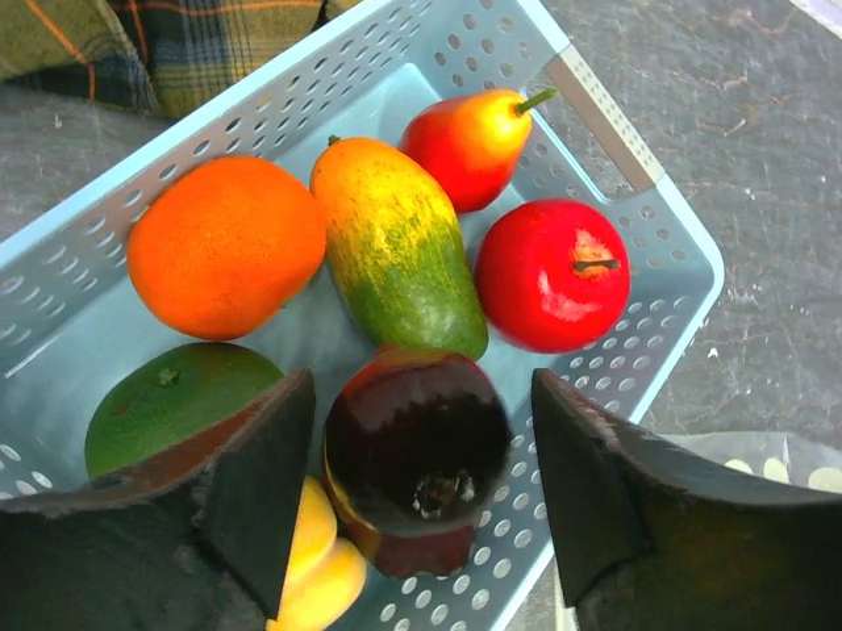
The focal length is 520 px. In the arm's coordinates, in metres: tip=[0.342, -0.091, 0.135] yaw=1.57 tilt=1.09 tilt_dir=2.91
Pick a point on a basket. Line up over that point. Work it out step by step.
Basket: at (76, 329)
Spot straight below the gripper: (420, 380)
Error right in the picture ≈ -0.108 m
Error up in the picture ≈ 0.026 m
Picture right, in the arm's axes = (cos(yaw), sin(yaw)) = (cos(1.57), sin(1.57)) = (0.001, 1.000)
Picture up, in the arm's axes = (-sin(yaw), cos(yaw)) = (-1.000, 0.001)
Move = error right × picture right + error up × picture up = -0.108 × (0.001, 1.000) + 0.026 × (-1.000, 0.001) = (-0.026, -0.108) m
Target = tip + move = (0.342, -0.091) + (-0.026, -0.108) = (0.316, -0.199) m
Distance to move = √((-0.026)² + (-0.108)²) = 0.111 m
Lined up before the move (within 0.02 m)? 0.111 ≥ 0.02, so no
